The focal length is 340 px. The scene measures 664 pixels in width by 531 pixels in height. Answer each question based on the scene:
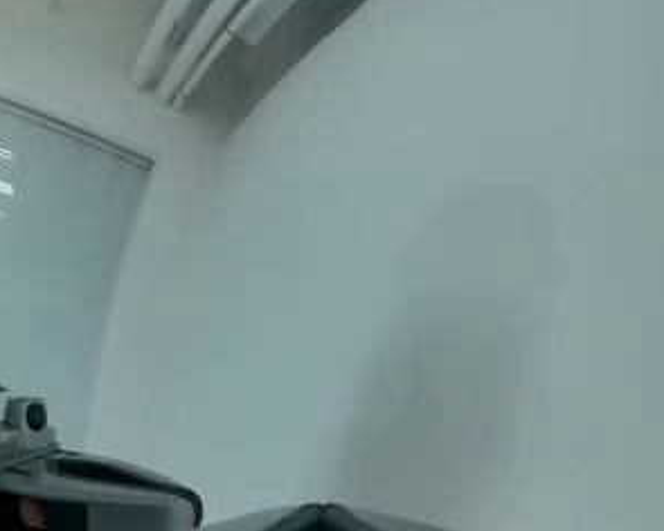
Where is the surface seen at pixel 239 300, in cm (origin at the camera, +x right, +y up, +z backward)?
(-25.4, -9.1, -91.7)

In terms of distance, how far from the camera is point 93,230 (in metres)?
1.27

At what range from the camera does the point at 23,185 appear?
111.4cm

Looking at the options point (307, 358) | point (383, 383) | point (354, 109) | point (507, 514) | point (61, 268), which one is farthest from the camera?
point (61, 268)

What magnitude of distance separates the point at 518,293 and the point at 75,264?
147.6 cm

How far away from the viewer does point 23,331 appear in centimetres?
97.8

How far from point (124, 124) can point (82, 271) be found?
74.9 centimetres

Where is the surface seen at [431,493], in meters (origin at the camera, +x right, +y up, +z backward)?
(0.130, -0.283, -0.358)

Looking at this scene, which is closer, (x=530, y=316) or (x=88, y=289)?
(x=530, y=316)

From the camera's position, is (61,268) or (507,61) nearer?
(507,61)

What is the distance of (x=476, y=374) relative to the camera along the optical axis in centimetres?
38.9

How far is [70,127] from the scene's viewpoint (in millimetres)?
1288

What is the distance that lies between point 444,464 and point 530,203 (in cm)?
35.5

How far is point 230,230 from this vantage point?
3.808ft

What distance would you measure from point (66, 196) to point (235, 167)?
0.72 meters

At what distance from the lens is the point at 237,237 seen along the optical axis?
109.5 centimetres

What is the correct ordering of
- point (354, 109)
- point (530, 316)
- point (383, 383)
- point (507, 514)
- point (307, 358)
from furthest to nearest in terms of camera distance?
point (354, 109) > point (307, 358) > point (383, 383) > point (530, 316) > point (507, 514)

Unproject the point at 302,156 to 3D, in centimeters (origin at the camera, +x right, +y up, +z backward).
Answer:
(-8.1, 31.2, -98.0)

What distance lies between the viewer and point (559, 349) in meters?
0.33

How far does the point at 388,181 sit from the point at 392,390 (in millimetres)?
392

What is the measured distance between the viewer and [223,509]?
61.8 centimetres

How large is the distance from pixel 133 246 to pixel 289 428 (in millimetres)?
1155

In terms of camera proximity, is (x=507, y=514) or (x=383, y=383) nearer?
(x=507, y=514)
